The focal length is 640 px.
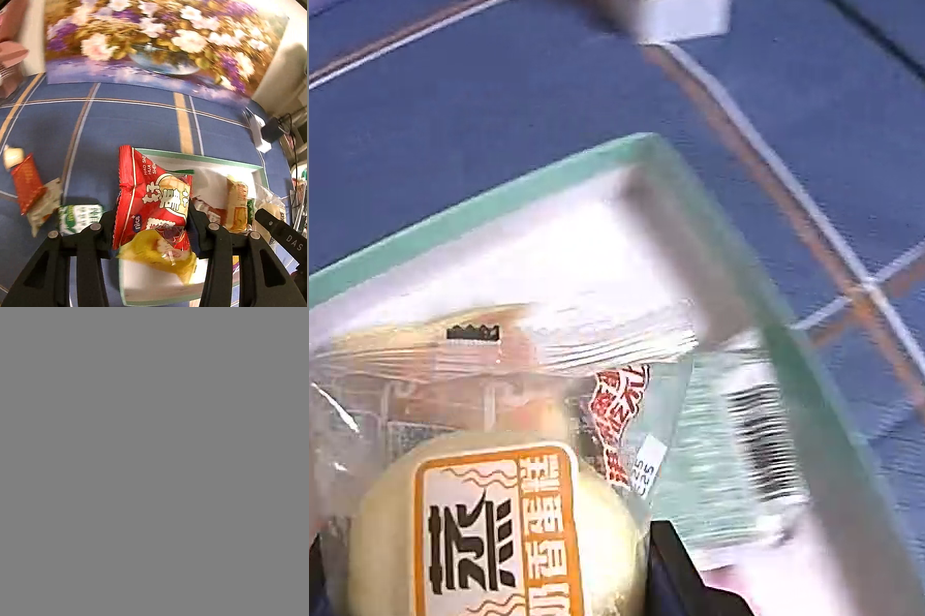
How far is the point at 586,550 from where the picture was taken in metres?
0.091

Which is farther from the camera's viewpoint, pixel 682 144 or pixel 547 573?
pixel 682 144

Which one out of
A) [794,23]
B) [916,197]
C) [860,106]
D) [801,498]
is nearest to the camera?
[801,498]

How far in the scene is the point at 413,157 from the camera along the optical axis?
26.0cm

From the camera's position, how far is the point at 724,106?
268mm

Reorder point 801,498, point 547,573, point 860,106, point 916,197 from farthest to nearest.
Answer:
point 860,106, point 916,197, point 801,498, point 547,573

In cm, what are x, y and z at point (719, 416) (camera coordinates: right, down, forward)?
(2.9, 3.0, 17.6)

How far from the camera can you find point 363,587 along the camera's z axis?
0.087 m

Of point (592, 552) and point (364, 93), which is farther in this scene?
point (364, 93)

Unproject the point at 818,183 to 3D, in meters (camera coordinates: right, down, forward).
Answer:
(0.084, -0.051, 0.251)

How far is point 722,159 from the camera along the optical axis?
0.256m

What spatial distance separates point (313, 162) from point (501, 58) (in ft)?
0.333

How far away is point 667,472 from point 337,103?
23.3 centimetres

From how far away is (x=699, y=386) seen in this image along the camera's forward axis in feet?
0.594

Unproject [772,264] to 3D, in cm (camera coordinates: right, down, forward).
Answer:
(5.9, -1.7, 23.4)

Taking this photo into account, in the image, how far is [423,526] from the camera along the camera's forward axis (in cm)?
8.9

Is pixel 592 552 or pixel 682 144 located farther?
pixel 682 144

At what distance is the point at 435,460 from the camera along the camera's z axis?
9.6cm

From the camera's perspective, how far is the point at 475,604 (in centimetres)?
8.4

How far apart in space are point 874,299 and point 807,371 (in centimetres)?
6.2

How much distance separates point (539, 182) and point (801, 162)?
0.112 meters

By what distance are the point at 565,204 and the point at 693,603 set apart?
0.170 meters

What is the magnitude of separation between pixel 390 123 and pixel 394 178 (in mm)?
35
